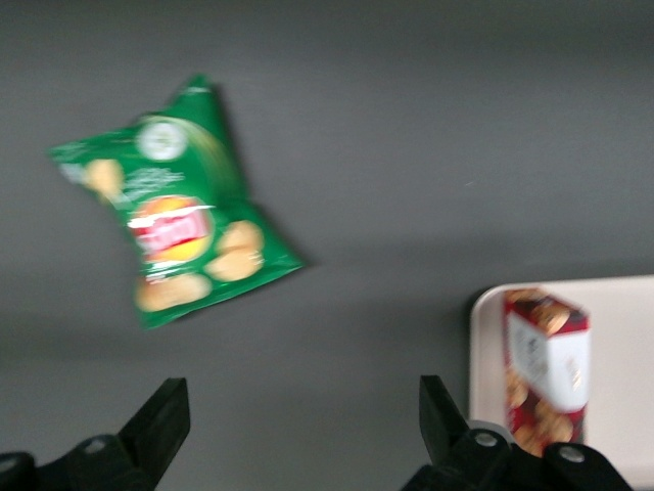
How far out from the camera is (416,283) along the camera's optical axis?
43.1 centimetres

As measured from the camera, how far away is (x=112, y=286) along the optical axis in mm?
423

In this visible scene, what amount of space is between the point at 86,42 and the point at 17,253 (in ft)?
0.74

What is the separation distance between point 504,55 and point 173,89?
12.91 inches

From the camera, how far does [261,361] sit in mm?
444

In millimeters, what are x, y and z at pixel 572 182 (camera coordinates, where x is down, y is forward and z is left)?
(-71, 412, -254)

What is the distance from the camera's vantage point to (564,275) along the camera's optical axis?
0.43m

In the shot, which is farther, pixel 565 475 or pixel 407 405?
pixel 407 405

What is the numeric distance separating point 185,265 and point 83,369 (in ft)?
0.62

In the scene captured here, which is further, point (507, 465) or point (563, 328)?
point (563, 328)

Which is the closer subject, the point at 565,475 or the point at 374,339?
the point at 565,475

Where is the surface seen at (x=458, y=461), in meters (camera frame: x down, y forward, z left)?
(0.050, 0.094, -0.031)

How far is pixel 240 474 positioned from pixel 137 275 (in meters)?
0.27

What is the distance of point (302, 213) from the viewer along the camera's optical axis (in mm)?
413

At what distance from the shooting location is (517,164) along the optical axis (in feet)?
1.34

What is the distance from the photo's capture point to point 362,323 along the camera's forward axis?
43.7 cm

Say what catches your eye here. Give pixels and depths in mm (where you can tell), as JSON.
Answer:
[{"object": "tray", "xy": [623, 389], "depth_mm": 449}, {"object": "red cookie box", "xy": [547, 358]}, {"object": "chips bag", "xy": [175, 235], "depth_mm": 379}]

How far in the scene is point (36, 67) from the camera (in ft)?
1.25
